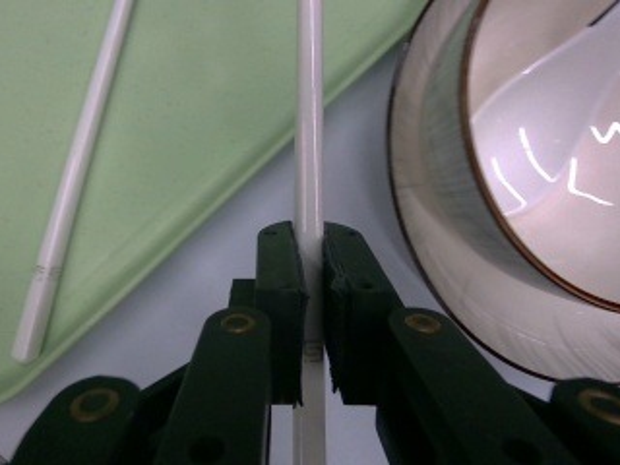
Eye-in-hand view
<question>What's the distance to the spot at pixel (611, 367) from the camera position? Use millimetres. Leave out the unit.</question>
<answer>180</answer>
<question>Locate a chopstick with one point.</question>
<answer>(309, 117)</answer>
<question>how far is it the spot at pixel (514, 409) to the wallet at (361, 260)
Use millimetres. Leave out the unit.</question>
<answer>not visible</answer>
